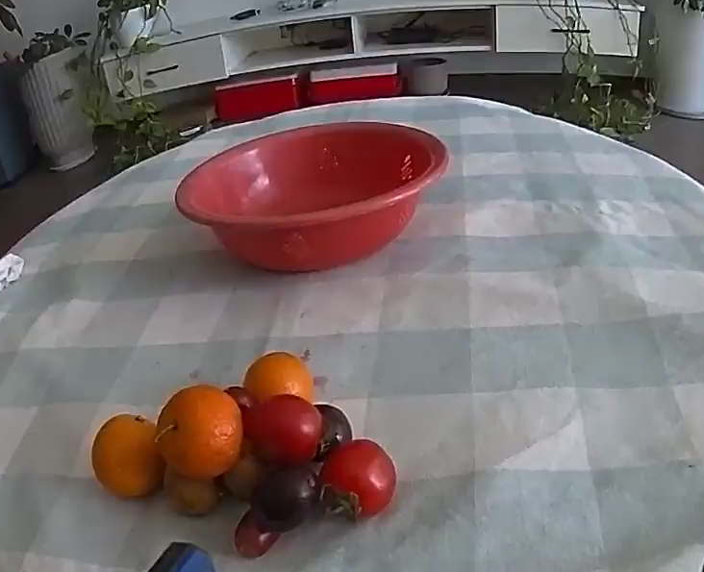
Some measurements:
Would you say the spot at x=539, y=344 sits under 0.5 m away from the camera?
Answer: yes
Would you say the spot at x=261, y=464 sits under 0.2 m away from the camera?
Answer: no
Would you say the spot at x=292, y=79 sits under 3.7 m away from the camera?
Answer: yes
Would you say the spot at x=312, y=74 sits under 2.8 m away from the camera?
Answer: yes
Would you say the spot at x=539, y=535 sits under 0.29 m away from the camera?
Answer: yes
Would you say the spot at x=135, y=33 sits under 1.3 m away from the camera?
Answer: no
